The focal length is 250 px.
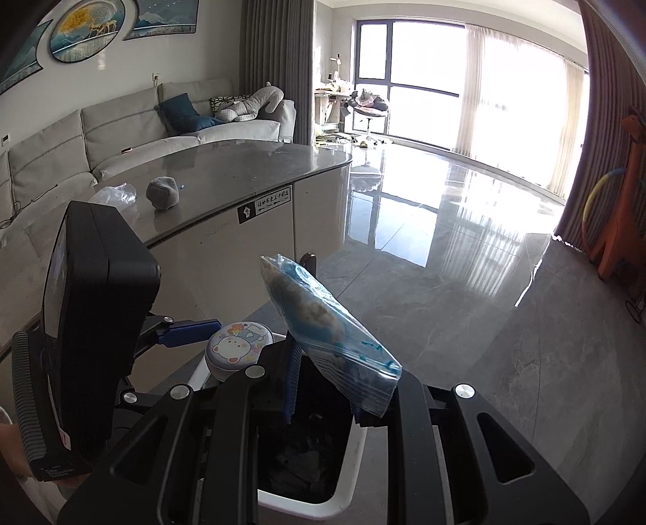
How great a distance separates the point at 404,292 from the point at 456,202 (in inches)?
45.44

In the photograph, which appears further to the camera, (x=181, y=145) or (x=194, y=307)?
(x=181, y=145)

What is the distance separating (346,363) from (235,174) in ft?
1.52

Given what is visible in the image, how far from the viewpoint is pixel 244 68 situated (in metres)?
2.01

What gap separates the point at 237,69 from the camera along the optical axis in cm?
203.3

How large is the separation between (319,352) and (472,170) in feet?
11.31

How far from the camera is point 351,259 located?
0.94 meters

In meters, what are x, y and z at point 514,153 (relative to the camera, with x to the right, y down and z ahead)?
(2.643, -1.543, 2.393)

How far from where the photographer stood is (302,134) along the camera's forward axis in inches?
83.32

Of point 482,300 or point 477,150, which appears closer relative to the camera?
point 482,300

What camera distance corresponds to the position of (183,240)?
0.29 m

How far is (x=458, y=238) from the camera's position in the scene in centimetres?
112.5

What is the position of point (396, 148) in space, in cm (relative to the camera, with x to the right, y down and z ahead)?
(104.5, -165.8, 313.1)

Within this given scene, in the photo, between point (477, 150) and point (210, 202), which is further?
point (477, 150)

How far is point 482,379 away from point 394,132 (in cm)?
382.5

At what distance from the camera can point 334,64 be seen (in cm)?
294.8

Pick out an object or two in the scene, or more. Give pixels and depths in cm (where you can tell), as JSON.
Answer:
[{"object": "light sofa", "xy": [133, 137], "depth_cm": 131.2}, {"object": "crumpled grey wad", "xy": [162, 193], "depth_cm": 29.6}, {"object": "clear plastic bag", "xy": [319, 319]}, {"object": "grey stone-topped table", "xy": [242, 166], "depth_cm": 49.6}, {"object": "orange toy horse", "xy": [618, 242]}, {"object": "clear plastic wrapper", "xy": [113, 195]}]

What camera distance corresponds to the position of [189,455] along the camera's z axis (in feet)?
0.15
